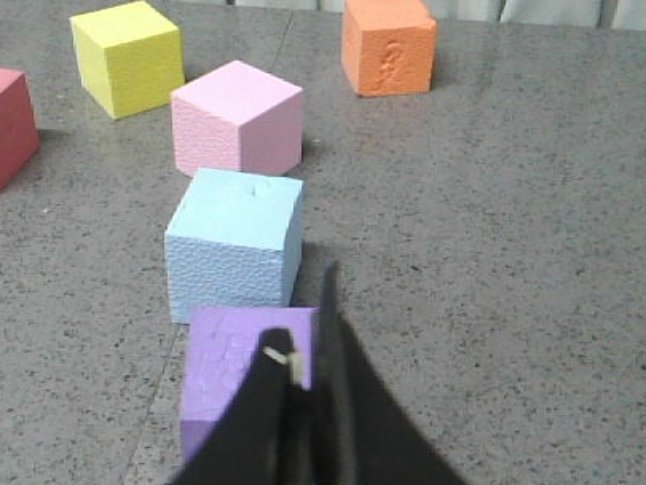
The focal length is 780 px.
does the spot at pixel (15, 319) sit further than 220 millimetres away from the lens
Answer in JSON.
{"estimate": true}
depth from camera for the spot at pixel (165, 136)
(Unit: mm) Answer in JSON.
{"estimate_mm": 559}
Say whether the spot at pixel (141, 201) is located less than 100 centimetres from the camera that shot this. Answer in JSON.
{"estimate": true}
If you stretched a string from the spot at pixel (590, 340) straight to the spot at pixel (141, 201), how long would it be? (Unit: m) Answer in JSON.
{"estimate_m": 0.277}
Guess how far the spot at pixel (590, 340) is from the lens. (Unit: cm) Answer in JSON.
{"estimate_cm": 42.2}
